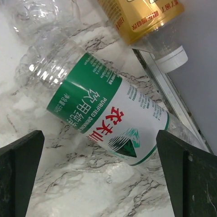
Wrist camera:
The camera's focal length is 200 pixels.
Q: Distance of the yellow-orange bottle @ (145, 15) from the gripper fingertips (mm)?
A: roughly 111 mm
